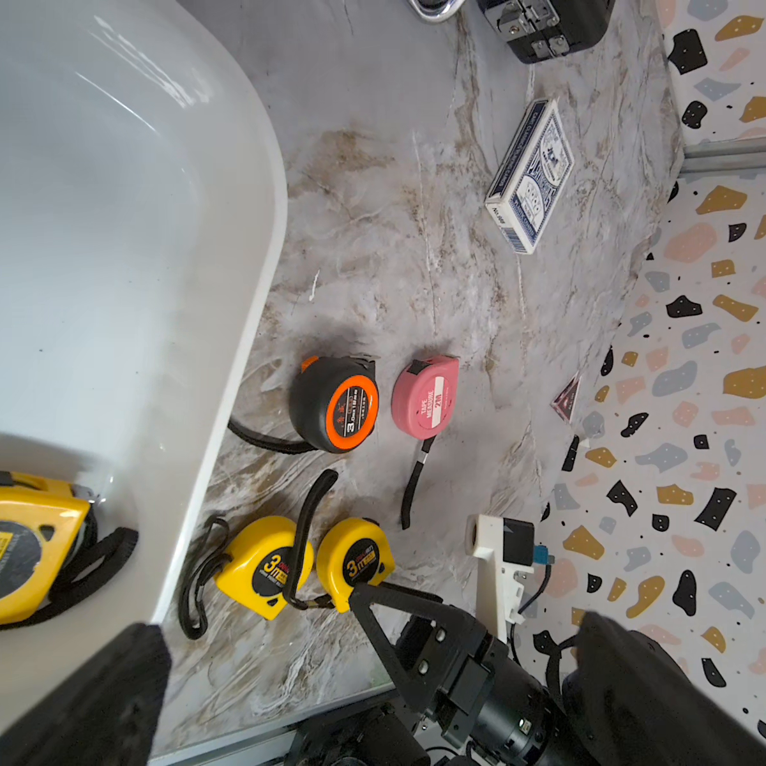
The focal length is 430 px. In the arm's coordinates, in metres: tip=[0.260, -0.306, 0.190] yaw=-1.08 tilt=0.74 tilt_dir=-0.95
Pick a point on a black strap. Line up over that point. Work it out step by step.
Black strap: at (424, 450)
Where the gripper would land: (139, 407)
Offset right in the image ≈ 0.204 m
Offset up in the image ≈ -0.091 m
Image right, in the arm's axes = (cos(yaw), sin(yaw)) = (cos(-1.08), sin(-1.08)) = (0.471, -0.882)
Image up, in the arm's axes = (-sin(yaw), cos(yaw)) = (0.882, 0.471)
Move = offset right × image right + offset up × image up = 0.204 × (0.471, -0.882) + (-0.091) × (0.882, 0.471) = (0.016, -0.223) m
Target = tip + move = (0.260, -0.306) + (0.016, -0.223) = (0.276, -0.529) m
Length of the move = √(0.016² + (-0.223)²) = 0.224 m
Lined up already (within 0.02 m)? 0.224 ≥ 0.02, so no
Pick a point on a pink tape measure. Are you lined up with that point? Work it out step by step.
Pink tape measure: at (424, 392)
Where the gripper would land: (139, 407)
Offset right in the image ≈ 0.191 m
Offset up in the image ≈ -0.035 m, ignoring height (the point only appears above the landing spot because of the viewpoint)
Image right, in the arm's axes = (cos(yaw), sin(yaw)) = (cos(-1.08), sin(-1.08)) = (0.471, -0.882)
Image up, in the arm's axes = (-sin(yaw), cos(yaw)) = (0.882, 0.471)
Move = offset right × image right + offset up × image up = 0.191 × (0.471, -0.882) + (-0.035) × (0.882, 0.471) = (0.059, -0.185) m
Target = tip + move = (0.260, -0.306) + (0.059, -0.185) = (0.319, -0.491) m
Length of the move = √(0.059² + (-0.185)²) = 0.194 m
Lined up (within 0.02 m)? 0.194 ≥ 0.02, so no
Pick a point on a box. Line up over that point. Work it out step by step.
Box: at (539, 161)
Where the gripper would land: (139, 407)
Offset right in the image ≈ 0.316 m
Offset up in the image ≈ 0.121 m
Image right, in the arm's axes = (cos(yaw), sin(yaw)) = (cos(-1.08), sin(-1.08)) = (0.471, -0.882)
Image up, in the arm's axes = (-sin(yaw), cos(yaw)) = (0.882, 0.471)
Move = offset right × image right + offset up × image up = 0.316 × (0.471, -0.882) + 0.121 × (0.882, 0.471) = (0.256, -0.222) m
Target = tip + move = (0.260, -0.306) + (0.256, -0.222) = (0.516, -0.528) m
Length of the move = √(0.256² + (-0.222)²) = 0.339 m
Lined up already (within 0.02 m)? 0.339 ≥ 0.02, so no
